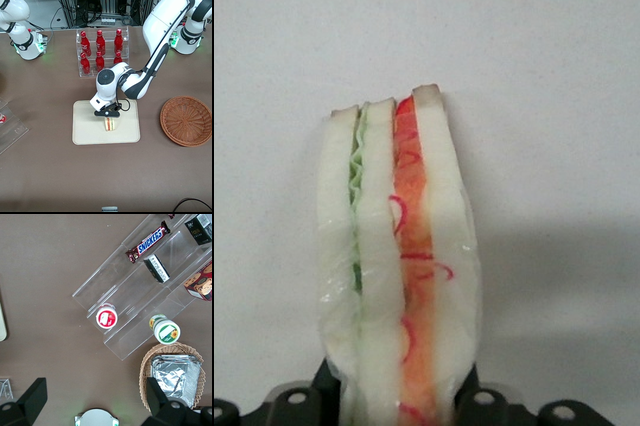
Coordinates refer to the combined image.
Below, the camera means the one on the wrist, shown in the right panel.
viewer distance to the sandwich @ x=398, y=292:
12.4 cm
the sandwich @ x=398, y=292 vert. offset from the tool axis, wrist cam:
3.7 cm up
